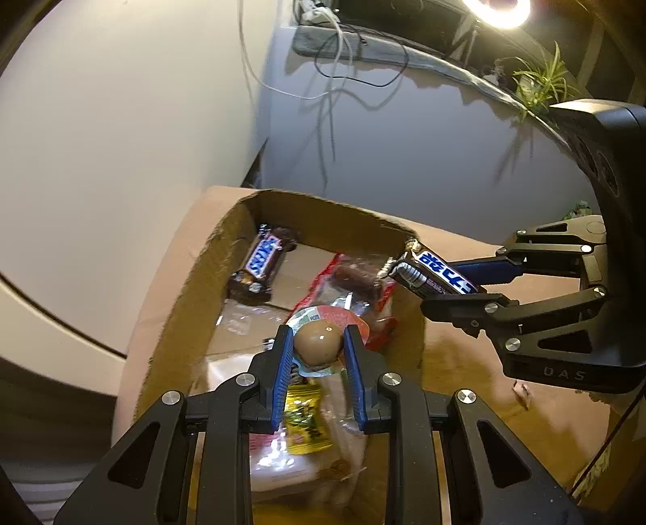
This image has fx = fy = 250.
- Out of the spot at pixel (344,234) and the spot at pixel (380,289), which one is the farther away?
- The spot at pixel (344,234)
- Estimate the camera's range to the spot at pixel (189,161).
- About 26.0 cm
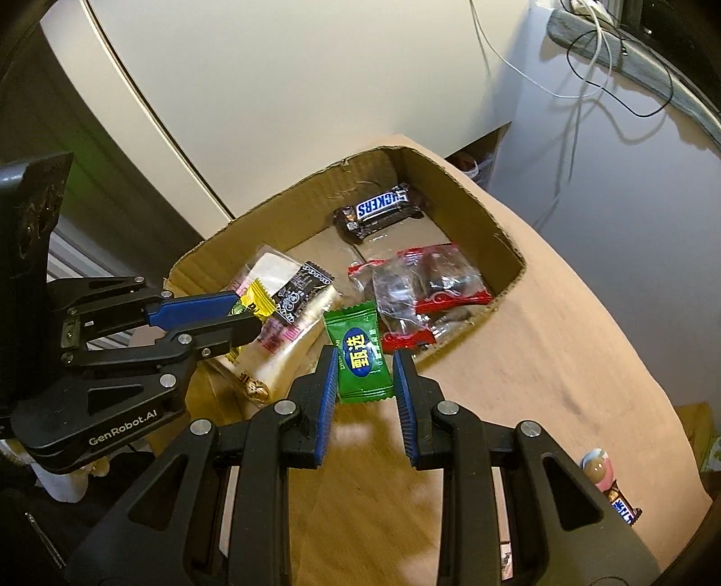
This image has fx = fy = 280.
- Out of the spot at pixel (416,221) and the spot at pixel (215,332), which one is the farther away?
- The spot at pixel (416,221)
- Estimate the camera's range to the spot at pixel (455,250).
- About 20.5 cm
